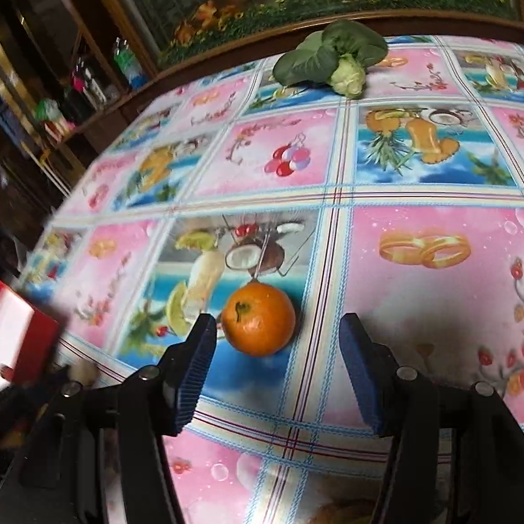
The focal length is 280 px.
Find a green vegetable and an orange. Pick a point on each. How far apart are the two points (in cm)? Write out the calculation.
Green vegetable: at (335, 56), depth ≈ 24.0 cm
Orange: at (257, 314), depth ≈ 11.8 cm
Gap in the image plane ≈ 24.8 cm
Depth gap = 24.0 − 11.8 = 12.2 cm
Total distance = √(gap in the image plane² + depth gap²) = √(24.8² + 12.2²) = 27.6 cm
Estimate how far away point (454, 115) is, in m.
0.198
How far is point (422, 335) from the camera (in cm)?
11.4
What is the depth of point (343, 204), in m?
0.176
